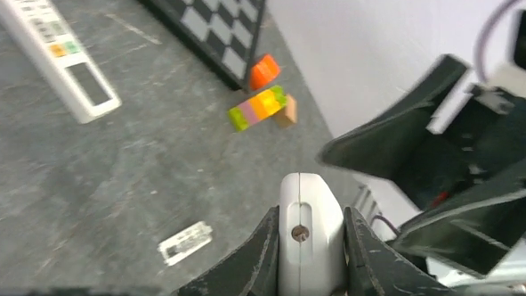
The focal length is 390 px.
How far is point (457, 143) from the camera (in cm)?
26.8
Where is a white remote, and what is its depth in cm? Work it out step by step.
Location: (58, 53)
Opposite edges: (19, 44), (58, 14)
Size in the image = sqrt((58 - 19)^2 + (44 - 14)^2) = 49 px
Actual size ≈ 4.0 cm
Depth = focal length * actual size / size in the image = 390 * 4.0 / 49 = 31.8 cm
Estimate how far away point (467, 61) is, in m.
0.71
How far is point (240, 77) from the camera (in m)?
0.54
